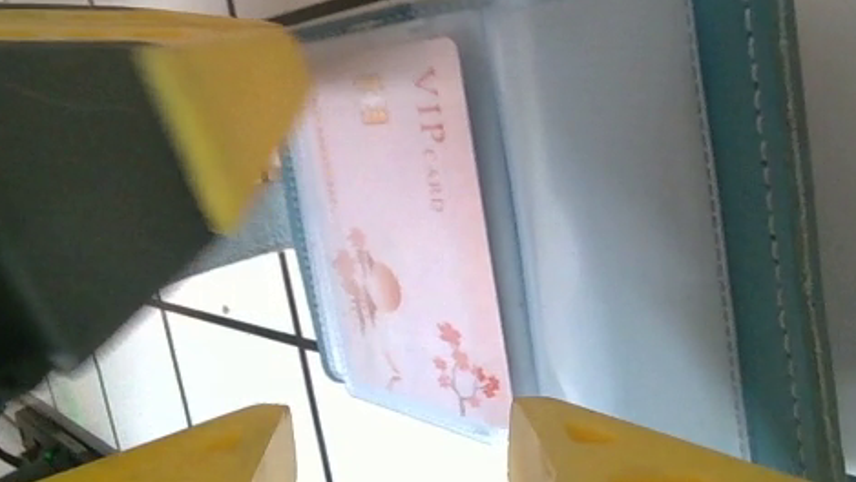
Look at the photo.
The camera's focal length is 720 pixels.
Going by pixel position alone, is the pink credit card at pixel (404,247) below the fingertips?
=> No.
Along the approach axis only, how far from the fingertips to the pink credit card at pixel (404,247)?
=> Along the tool axis, the pink credit card at pixel (404,247) sits beyond the tool tip by 7.5 cm.
